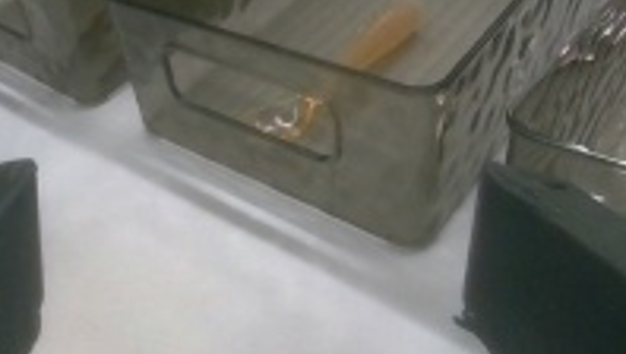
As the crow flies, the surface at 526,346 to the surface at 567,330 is 8 millimeters.
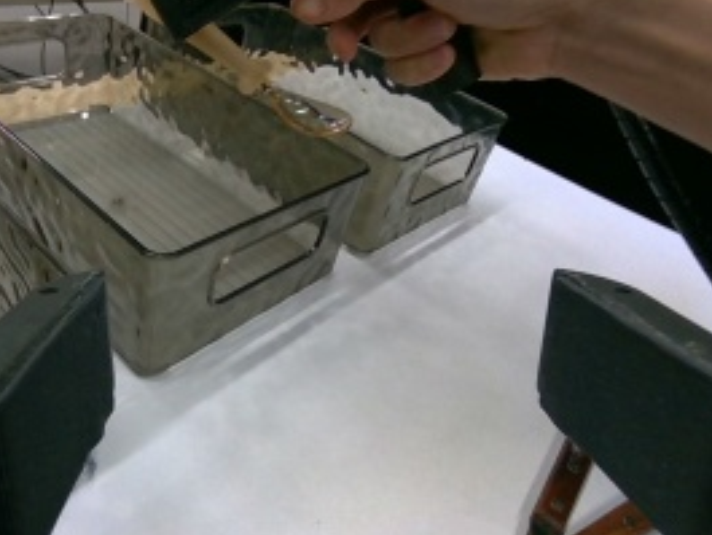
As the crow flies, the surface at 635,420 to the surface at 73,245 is 246 millimeters.
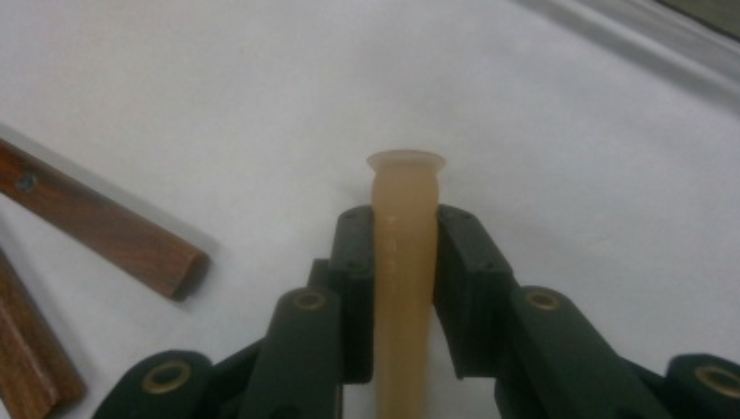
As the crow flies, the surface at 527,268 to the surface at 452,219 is 47 millimeters.
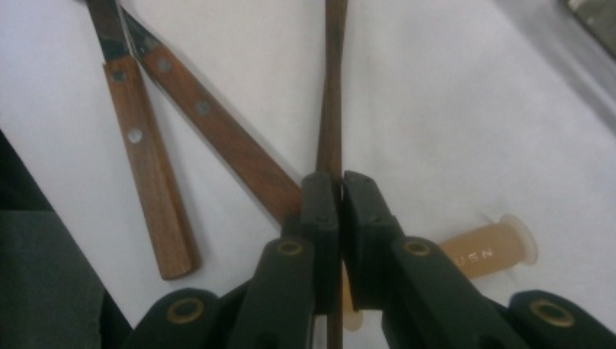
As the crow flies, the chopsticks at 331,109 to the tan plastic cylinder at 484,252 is 84 millimeters.
